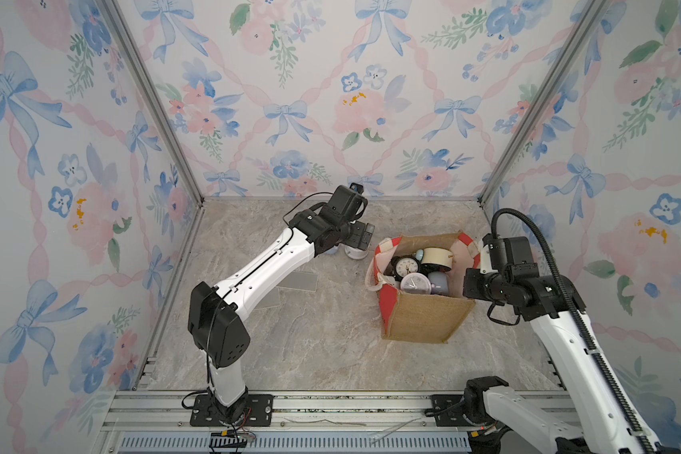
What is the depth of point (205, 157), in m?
1.116
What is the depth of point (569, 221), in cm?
83.9
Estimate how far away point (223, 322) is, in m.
0.438
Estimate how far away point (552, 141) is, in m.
0.911
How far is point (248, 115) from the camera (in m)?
0.993
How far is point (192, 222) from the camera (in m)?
1.218
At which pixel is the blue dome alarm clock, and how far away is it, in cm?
(440, 280), 86.2 cm
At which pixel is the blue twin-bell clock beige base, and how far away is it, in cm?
(433, 255), 85.8 cm
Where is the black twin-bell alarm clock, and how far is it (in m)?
(401, 266), 0.925 m
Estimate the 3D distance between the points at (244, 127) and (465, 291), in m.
0.851
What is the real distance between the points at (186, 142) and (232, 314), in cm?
83.3
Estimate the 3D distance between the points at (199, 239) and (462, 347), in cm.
94.9
